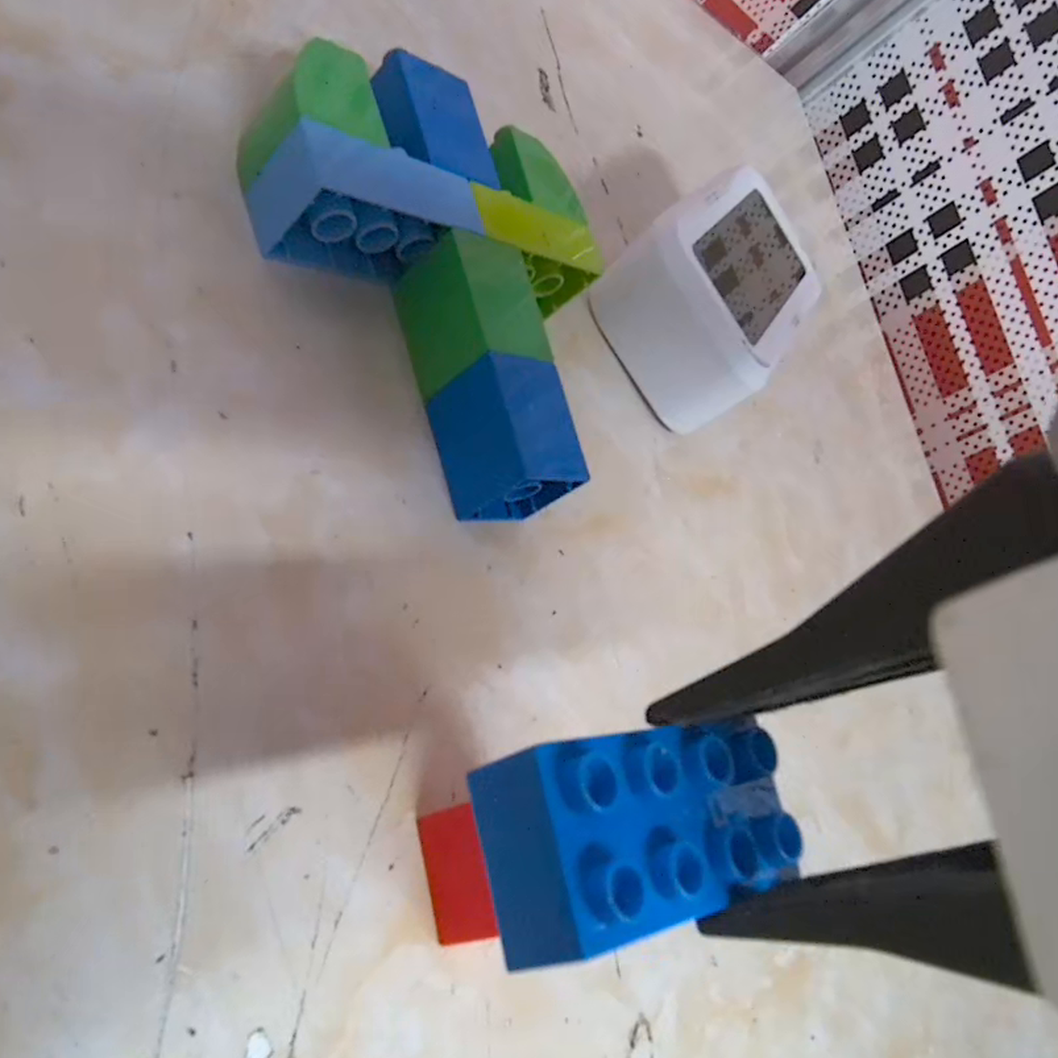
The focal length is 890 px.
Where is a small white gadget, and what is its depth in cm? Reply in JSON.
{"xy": [709, 301], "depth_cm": 35.4}
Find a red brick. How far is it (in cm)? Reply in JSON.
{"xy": [453, 875], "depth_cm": 22.8}
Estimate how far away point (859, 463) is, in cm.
56.0
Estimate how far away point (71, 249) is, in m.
0.212
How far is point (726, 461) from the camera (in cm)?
42.8
